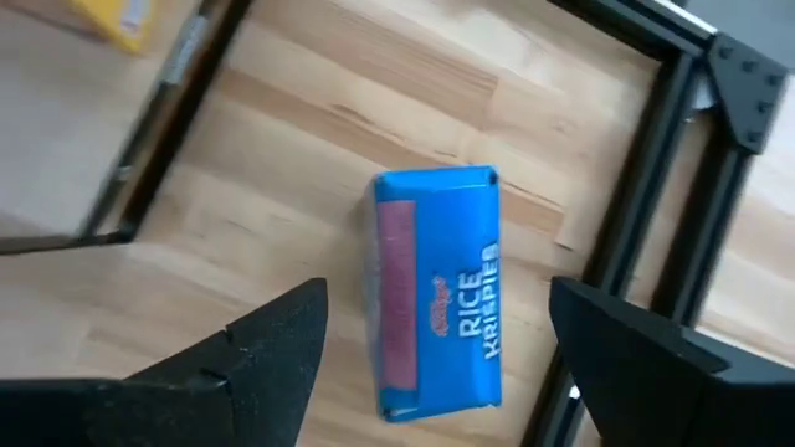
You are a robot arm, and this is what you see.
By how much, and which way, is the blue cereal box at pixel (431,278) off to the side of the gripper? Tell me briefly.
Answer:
About 0.3 cm to the left.
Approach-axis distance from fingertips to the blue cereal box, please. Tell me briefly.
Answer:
Looks like 0.7 cm.
